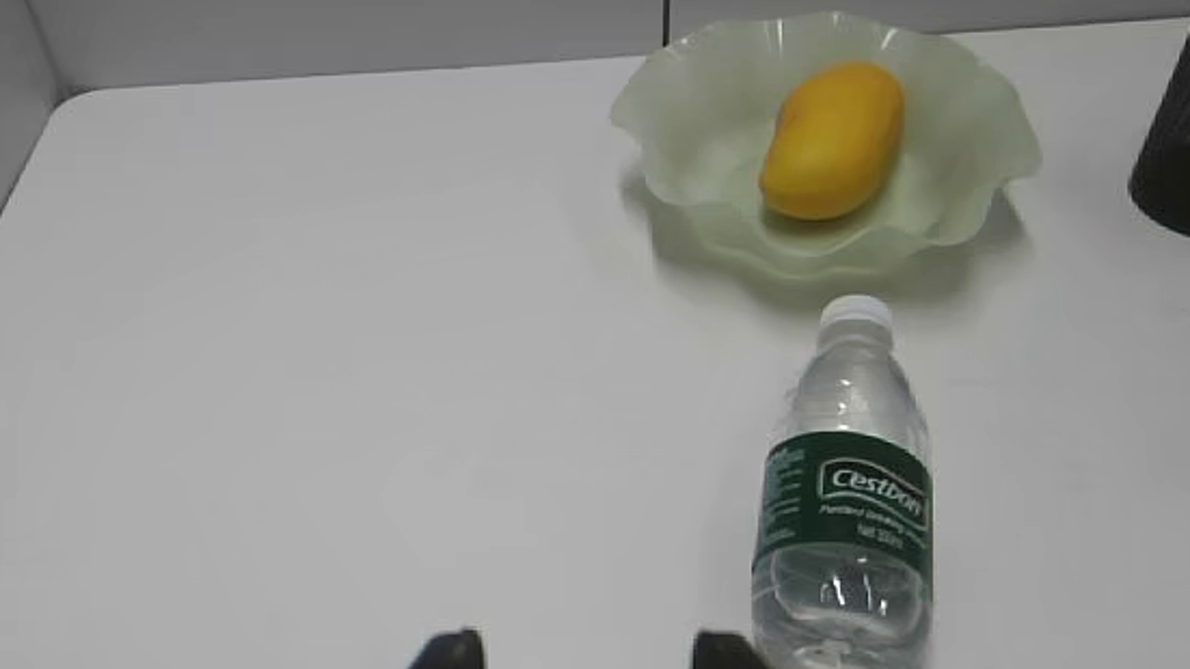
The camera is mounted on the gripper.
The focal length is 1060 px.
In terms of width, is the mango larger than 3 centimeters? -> Yep
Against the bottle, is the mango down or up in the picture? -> Up
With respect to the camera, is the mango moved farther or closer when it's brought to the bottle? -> Closer
